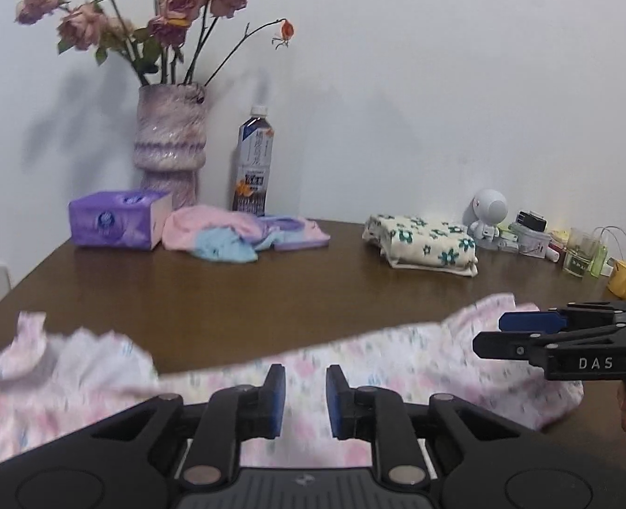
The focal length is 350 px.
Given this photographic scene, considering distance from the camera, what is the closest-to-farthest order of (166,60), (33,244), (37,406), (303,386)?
(37,406)
(303,386)
(166,60)
(33,244)

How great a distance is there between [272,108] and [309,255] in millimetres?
323

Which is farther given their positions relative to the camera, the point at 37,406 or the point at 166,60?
the point at 166,60

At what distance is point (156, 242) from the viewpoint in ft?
1.501

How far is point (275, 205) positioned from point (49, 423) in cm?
59.7

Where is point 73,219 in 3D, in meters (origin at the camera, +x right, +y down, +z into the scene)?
(-0.339, -0.059, 0.410)

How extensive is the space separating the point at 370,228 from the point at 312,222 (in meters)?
0.107

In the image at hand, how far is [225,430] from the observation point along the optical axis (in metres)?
0.072

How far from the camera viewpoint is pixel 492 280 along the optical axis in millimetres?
536

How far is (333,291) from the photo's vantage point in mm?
410

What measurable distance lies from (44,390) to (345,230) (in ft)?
1.823

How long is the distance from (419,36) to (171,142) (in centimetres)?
53.8

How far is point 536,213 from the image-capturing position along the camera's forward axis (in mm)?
774

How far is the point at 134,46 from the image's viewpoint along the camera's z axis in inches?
17.20

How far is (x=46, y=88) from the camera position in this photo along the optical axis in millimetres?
522

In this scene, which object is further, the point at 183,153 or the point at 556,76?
the point at 556,76

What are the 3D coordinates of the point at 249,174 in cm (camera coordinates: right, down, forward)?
(-11.2, -14.3, 60.3)

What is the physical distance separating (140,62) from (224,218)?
0.302m

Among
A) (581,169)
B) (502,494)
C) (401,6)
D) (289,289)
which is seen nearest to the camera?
(502,494)

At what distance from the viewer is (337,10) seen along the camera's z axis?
0.570m

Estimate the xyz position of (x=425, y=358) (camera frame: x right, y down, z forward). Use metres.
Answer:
(0.098, 0.088, 0.281)

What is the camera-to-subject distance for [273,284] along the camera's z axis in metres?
0.406

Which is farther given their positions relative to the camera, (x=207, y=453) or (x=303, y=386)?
(x=303, y=386)
